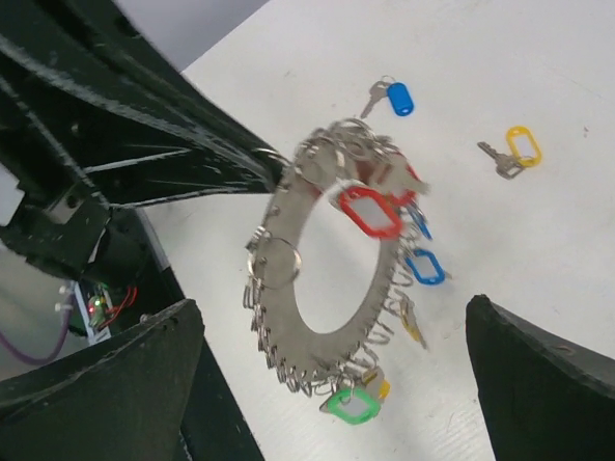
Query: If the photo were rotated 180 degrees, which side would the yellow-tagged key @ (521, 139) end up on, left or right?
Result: Left.
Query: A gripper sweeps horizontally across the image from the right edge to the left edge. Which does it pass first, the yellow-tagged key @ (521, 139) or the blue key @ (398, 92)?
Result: The yellow-tagged key.
